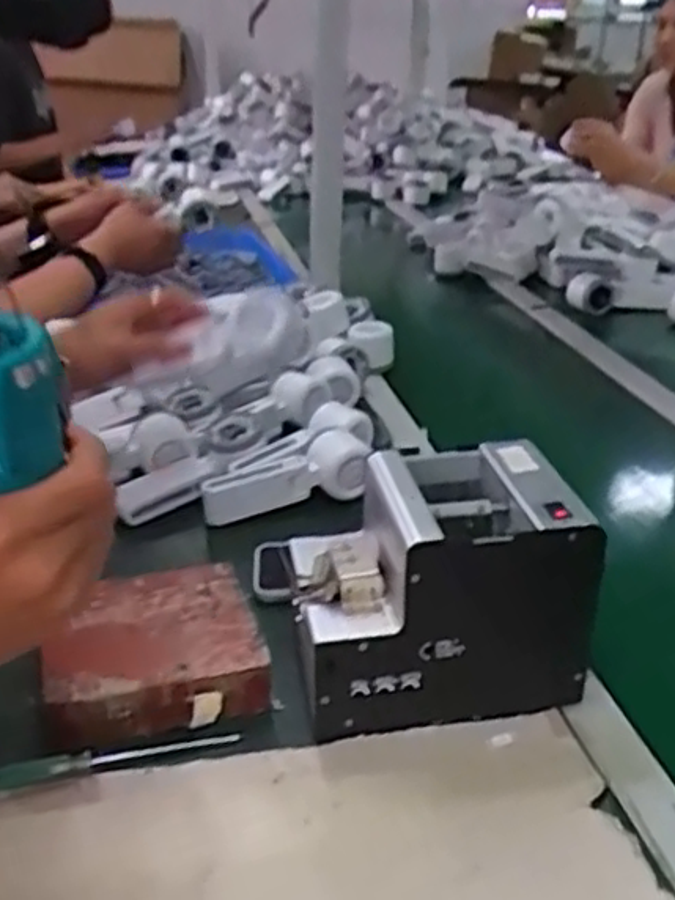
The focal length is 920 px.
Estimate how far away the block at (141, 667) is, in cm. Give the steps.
Edges: (40, 685), (264, 638)
True span ≈ 16.1 cm
Span in the image = sqrt((264 - 40)^2 + (685 - 638)^2) = 229 px
Depth = focal length * true span / span in the image = 920 * 16.1 / 229 = 64.7 cm
